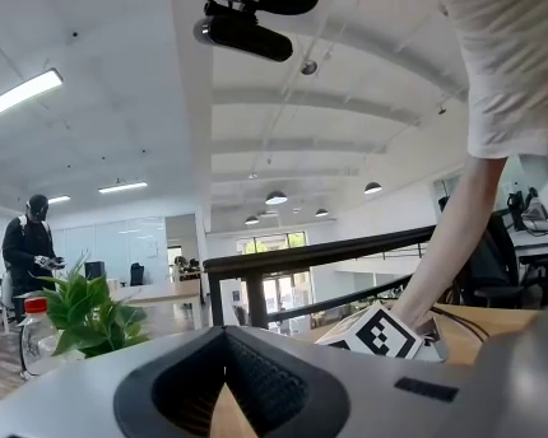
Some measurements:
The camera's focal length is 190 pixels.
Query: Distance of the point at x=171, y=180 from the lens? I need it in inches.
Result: About 208.7 inches from the camera.
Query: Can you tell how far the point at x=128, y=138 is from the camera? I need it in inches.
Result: I'd say 126.9 inches.
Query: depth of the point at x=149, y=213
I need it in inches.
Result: Around 194.5 inches.
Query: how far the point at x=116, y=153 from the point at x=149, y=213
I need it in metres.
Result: Around 2.044 metres.
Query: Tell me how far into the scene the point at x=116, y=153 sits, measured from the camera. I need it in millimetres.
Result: Roughly 3514 millimetres.
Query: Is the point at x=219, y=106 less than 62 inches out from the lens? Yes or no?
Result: no
